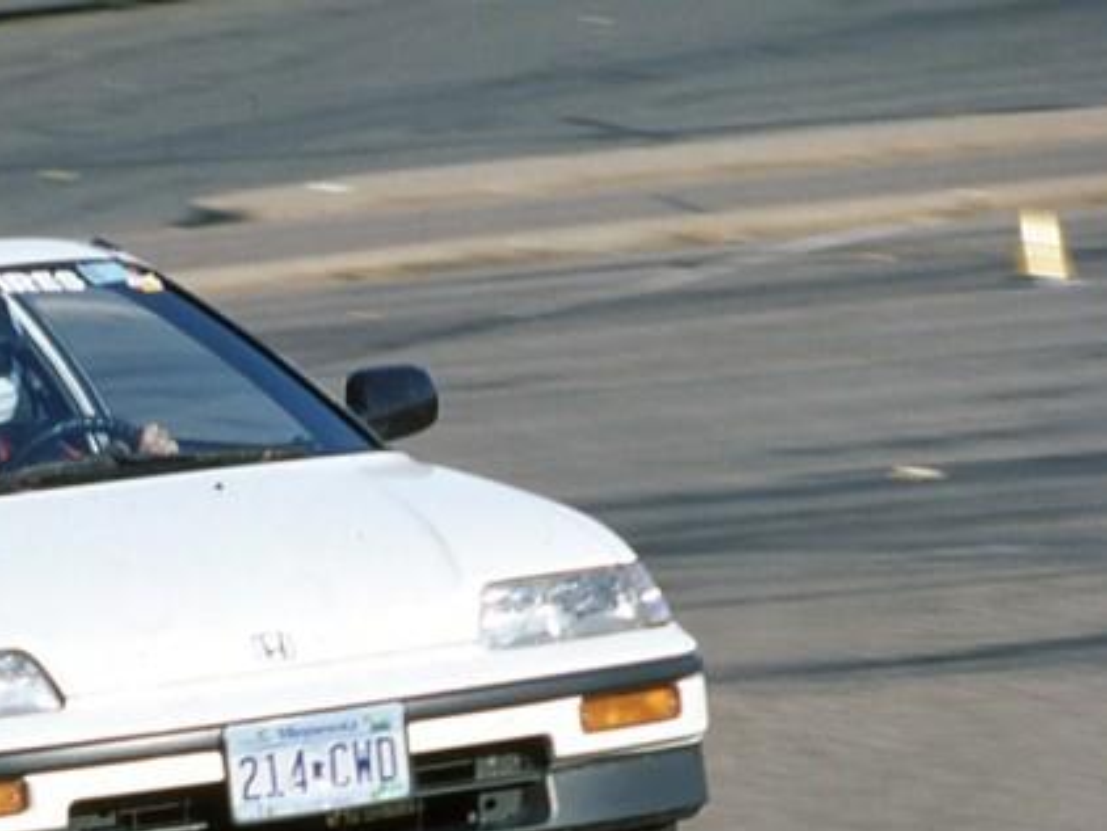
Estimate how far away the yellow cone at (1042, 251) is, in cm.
4275.0
